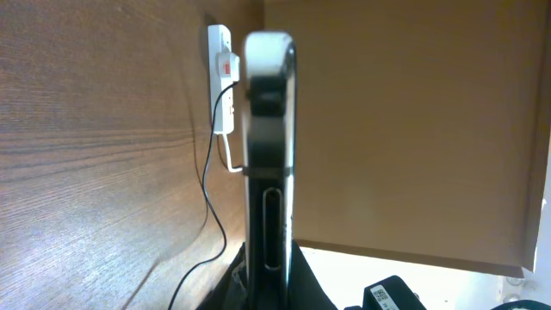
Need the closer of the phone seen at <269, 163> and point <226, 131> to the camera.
The phone seen at <269, 163>.

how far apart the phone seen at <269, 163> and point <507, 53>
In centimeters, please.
93.3 cm.

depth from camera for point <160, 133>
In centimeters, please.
39.4 cm.

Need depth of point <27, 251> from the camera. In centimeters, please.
22.7 cm.

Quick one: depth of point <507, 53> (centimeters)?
71.9 cm.

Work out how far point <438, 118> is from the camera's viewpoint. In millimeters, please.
773 mm.

